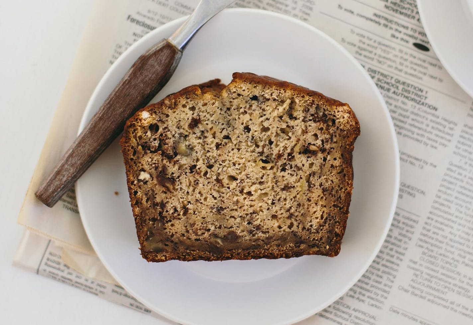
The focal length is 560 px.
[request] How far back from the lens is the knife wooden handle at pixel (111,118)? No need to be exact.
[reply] 0.26 m
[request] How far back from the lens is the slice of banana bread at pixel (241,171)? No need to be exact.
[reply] 0.25 m
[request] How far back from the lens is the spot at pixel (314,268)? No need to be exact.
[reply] 0.28 m
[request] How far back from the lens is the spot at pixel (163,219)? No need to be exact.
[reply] 0.26 m
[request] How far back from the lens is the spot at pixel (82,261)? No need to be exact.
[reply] 0.29 m
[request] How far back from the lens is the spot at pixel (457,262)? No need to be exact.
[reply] 0.28 m
